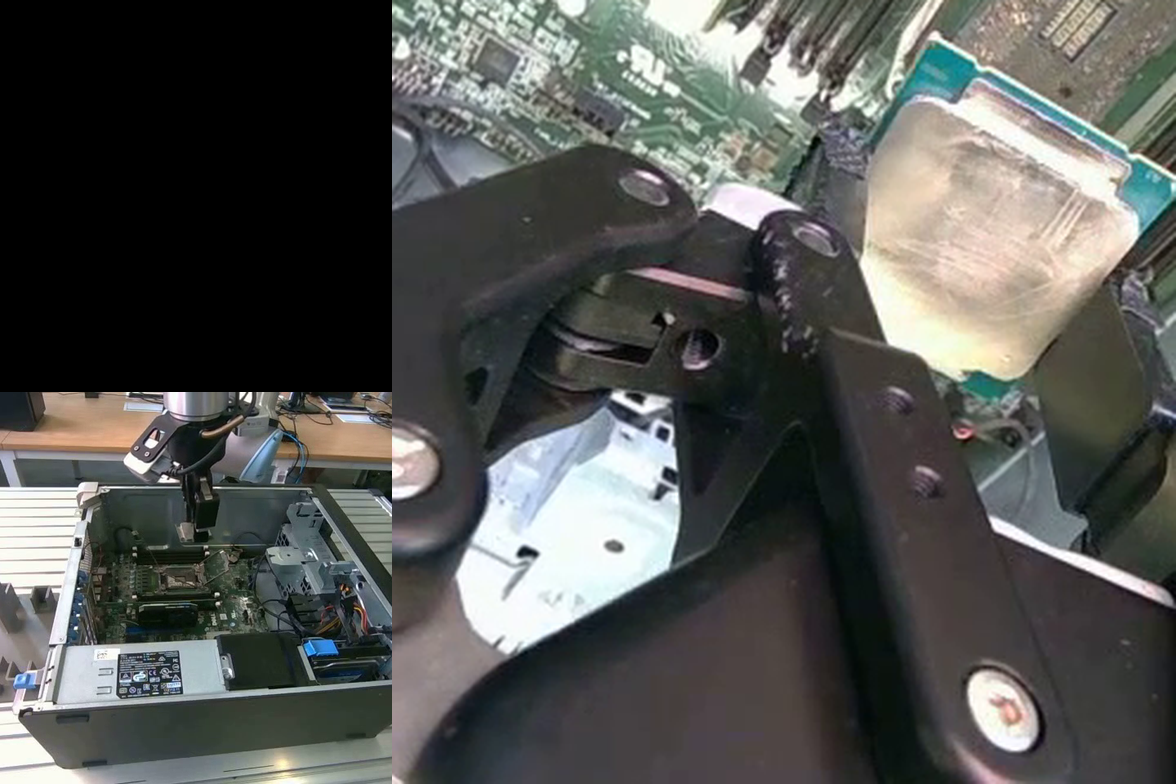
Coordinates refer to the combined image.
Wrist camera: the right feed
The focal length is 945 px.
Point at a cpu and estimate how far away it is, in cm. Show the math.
Pixel: (998, 221)
Edges: (870, 160), (1091, 292)
Apparent size = √((1091 - 870)² + (292 - 160)²) = 257 px
Actual size ≈ 4.1 cm
Depth = focal length · actual size / apparent size = 945 · 4.1 / 257 = 15.1 cm
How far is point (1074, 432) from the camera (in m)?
0.14
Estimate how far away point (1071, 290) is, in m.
0.15
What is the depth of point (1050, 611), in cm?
8.2
